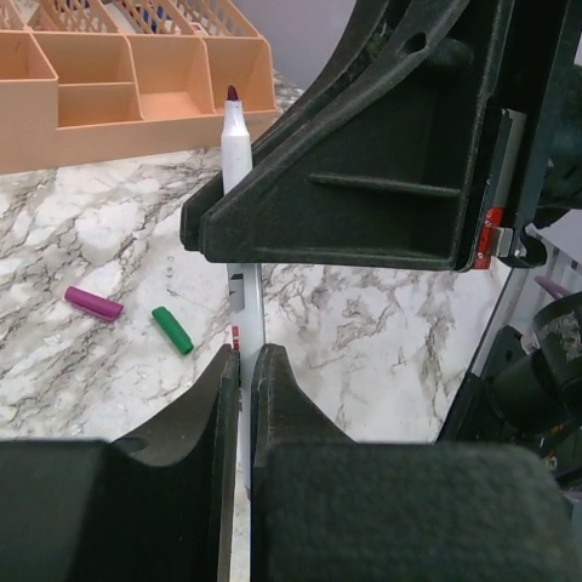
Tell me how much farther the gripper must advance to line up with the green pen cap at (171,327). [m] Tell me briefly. It's 0.134 meters.
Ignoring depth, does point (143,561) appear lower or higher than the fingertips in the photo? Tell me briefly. In the photo, point (143,561) appears lower than the fingertips.
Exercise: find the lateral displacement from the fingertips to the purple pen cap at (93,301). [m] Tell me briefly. Should be 0.124 meters to the left.
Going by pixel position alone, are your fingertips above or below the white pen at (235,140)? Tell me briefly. In the photo, the fingertips are below the white pen at (235,140).
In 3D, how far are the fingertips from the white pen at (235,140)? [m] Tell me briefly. Approximately 0.065 meters.
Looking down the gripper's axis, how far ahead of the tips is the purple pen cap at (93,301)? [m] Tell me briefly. 0.142 meters or so.
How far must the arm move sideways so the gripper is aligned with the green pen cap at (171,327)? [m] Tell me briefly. Should be 0.070 meters to the left.
